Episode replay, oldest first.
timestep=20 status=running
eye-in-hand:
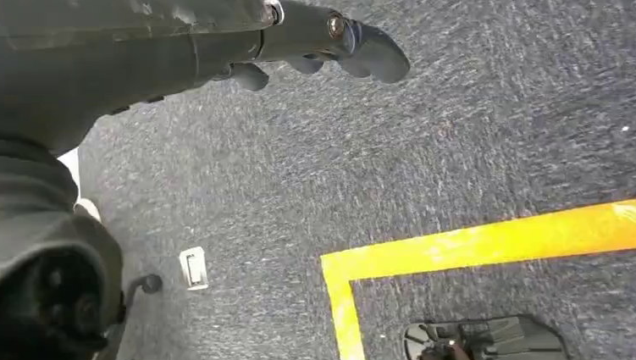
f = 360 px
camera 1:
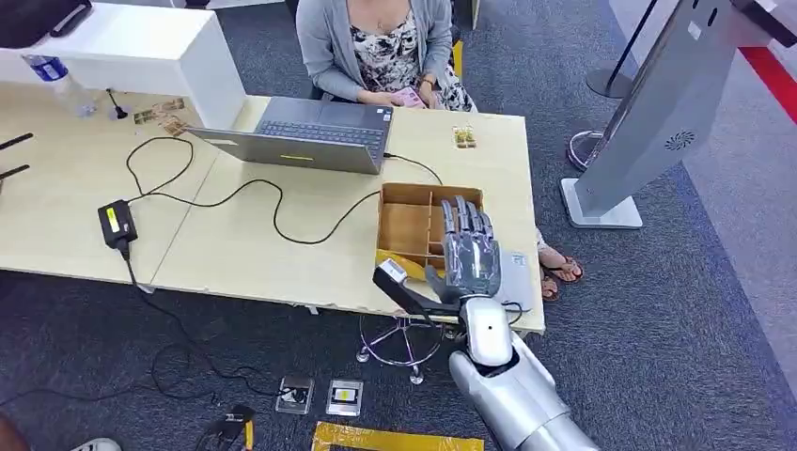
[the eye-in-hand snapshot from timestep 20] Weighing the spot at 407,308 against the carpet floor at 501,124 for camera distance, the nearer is the carpet floor at 501,124.
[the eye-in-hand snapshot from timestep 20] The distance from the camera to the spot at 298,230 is 81.4 cm.
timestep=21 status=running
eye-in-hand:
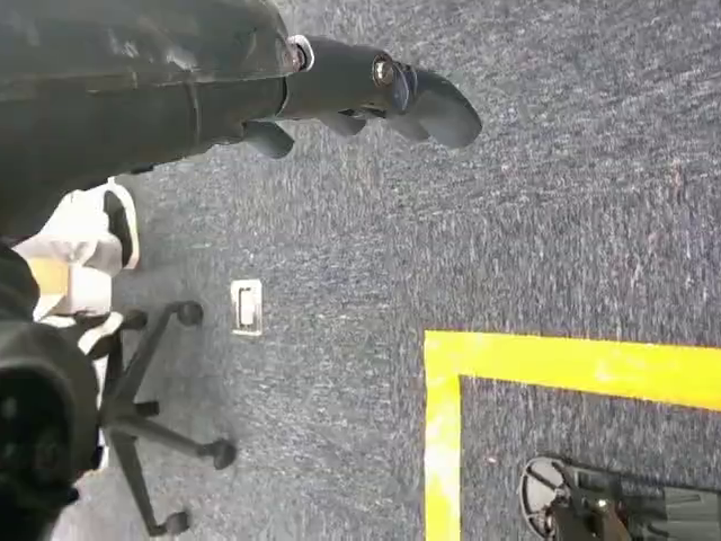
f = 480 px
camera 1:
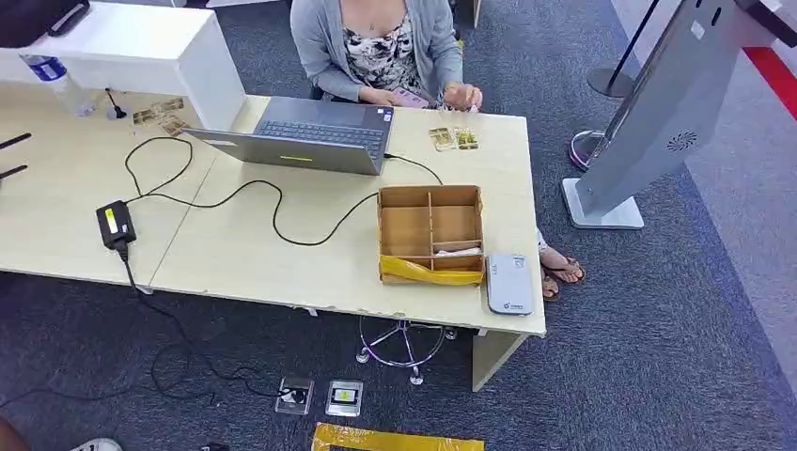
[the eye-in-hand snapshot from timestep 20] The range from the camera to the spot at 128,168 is 131.5 cm.
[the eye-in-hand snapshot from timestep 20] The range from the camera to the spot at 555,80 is 50.6 cm.
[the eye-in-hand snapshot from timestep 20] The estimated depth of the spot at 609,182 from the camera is 47.0 cm.
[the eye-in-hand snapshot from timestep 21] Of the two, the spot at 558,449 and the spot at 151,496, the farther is the spot at 151,496.
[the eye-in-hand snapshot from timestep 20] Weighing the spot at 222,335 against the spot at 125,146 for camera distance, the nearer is the spot at 222,335.
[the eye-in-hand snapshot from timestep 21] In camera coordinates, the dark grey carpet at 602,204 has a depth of 54.9 cm.
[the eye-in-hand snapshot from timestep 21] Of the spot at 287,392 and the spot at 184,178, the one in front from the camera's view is the spot at 287,392.
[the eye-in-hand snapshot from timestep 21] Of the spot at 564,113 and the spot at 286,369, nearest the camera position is the spot at 564,113.
